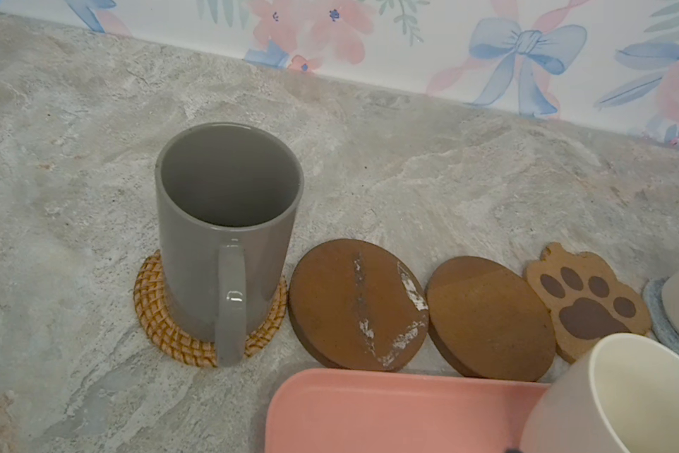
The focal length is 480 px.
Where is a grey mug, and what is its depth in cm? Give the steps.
Pixel: (228, 172)
Opposite edges: (190, 334), (242, 124)
Span in pixels = √((242 - 190)² + (334 - 124)²) = 216 px
Physical span ≈ 13.0 cm
Distance = focal length · physical span / span in pixels = 480 · 13.0 / 216 = 28.9 cm
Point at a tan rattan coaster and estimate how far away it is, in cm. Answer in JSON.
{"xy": [195, 352], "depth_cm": 31.4}
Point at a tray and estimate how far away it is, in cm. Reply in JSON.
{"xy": [383, 449], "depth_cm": 30.3}
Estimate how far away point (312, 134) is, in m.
0.492
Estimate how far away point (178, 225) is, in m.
0.246
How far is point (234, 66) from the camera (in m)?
0.538
